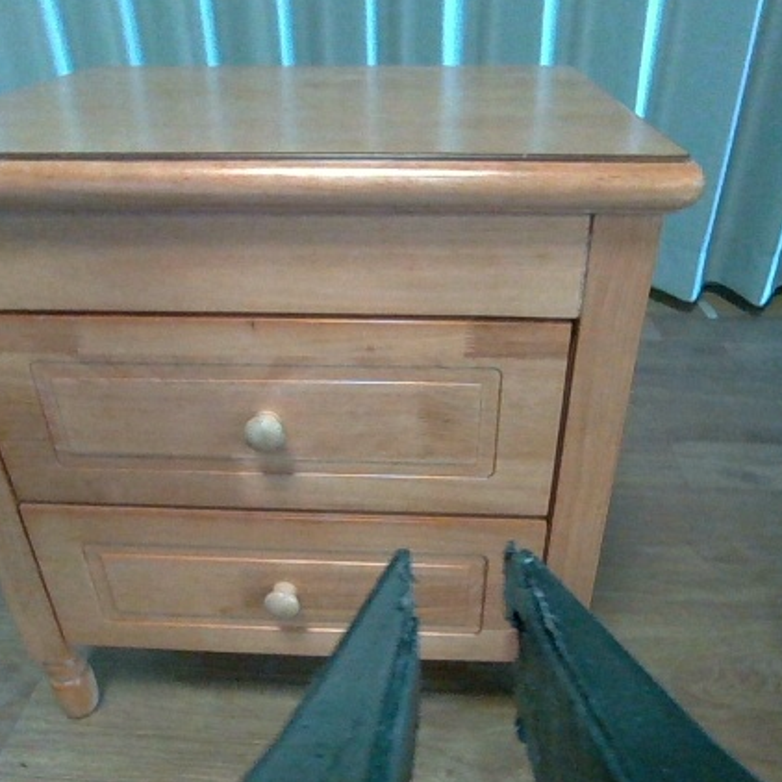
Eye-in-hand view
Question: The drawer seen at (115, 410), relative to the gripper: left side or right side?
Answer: left

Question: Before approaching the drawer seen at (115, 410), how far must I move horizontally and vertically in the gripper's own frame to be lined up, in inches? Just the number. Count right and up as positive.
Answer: [-7.2, -6.8]

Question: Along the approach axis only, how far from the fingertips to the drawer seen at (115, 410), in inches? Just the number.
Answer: 13.0

